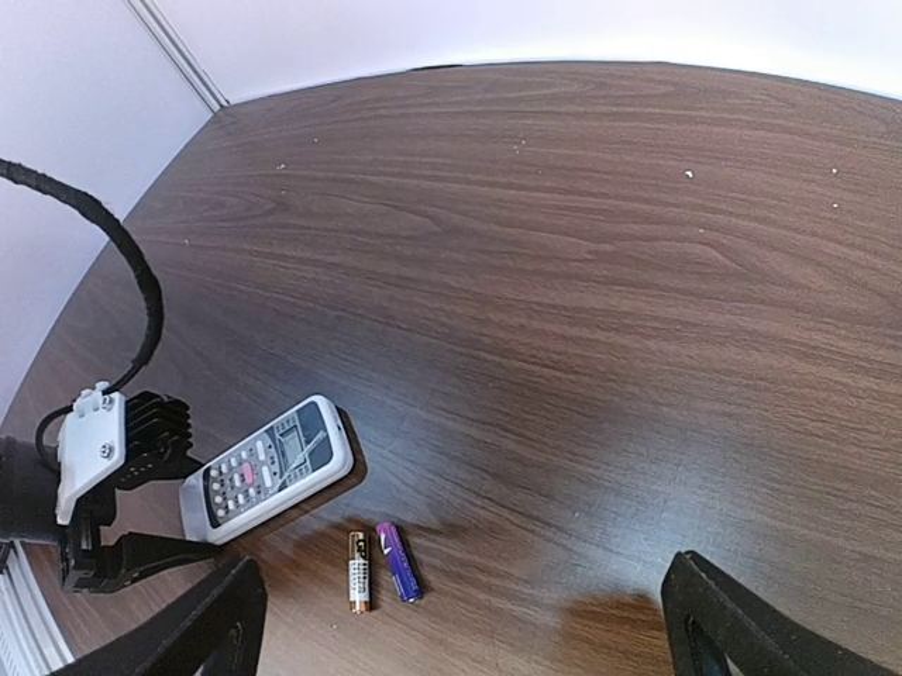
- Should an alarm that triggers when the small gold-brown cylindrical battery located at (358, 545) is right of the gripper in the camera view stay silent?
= yes
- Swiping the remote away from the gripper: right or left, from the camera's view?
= left
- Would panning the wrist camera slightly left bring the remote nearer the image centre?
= yes
